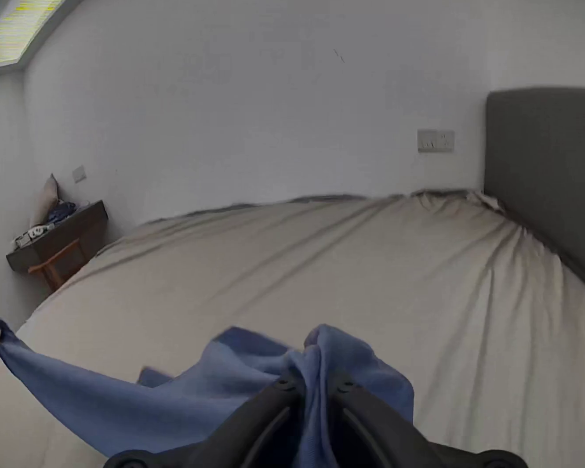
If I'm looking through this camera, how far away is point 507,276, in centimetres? 43.2 centimetres.
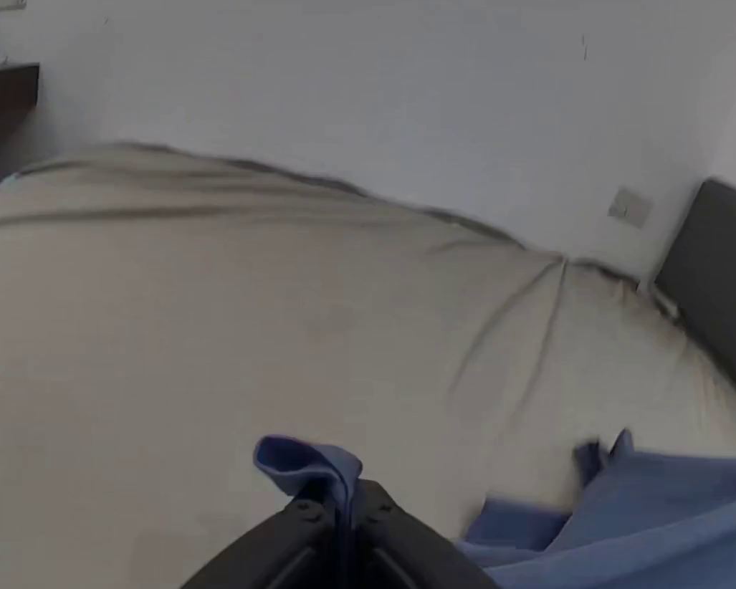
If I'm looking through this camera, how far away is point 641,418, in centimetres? 57.7 centimetres.
